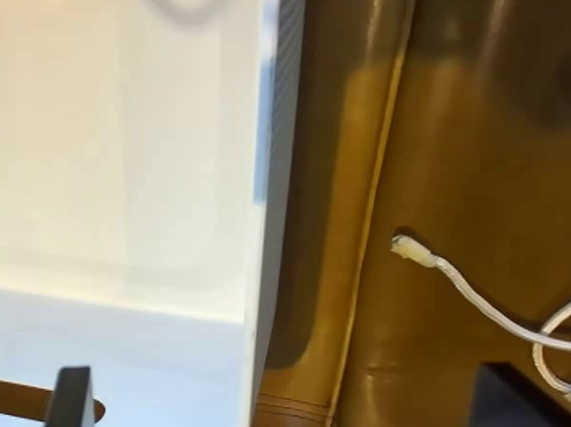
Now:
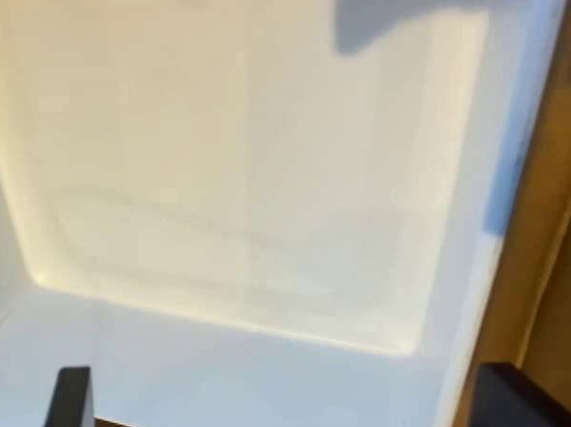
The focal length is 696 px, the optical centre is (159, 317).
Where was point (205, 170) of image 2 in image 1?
[87, 158]
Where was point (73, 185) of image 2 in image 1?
out of view
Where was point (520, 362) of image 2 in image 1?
[351, 324]
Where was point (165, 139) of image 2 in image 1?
[53, 132]
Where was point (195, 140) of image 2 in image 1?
[78, 132]
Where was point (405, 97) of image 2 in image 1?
[240, 93]
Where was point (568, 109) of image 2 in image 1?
[360, 103]
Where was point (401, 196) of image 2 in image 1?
[244, 177]
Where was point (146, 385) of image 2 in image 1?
[38, 353]
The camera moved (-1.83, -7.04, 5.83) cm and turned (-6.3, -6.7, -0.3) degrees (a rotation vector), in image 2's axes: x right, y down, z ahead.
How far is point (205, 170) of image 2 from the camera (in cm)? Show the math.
Same point in image 1: (87, 158)
Lens distortion: small
Without the rotation = (87, 158) rotated by (6.3, 6.7, 0.3) degrees = (169, 76)
Disparity in y = 76 − 170 = -94 px
Pixels from centre = 76 − 317 = -241 px
Depth = (focal length × move down − pixels from centre × move ahead) / disparity = (696 × (-7.04) − (-241) × 5.83) / (-94) = (-4899.84 − (-1405.03)) / (-94) = -3494.81 / (-94) = 37.2 cm
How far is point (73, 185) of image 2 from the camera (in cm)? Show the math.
Same point in image 1: out of view, so can't triangulate
Depth ≈ 41.3 cm
